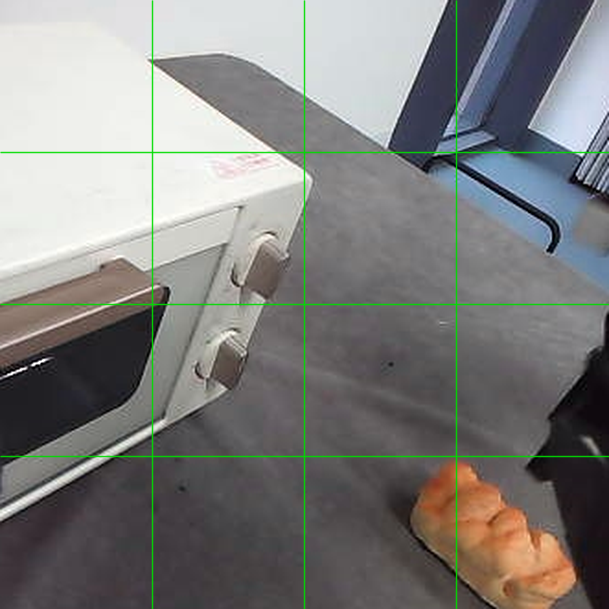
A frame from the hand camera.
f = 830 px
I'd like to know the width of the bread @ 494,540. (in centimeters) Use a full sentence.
A grasp on the bread @ 494,540 requires a jaw opening of about 5.9 centimetres.
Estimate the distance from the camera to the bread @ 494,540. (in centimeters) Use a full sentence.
Looking through the camera, the bread @ 494,540 is about 52.4 centimetres away.
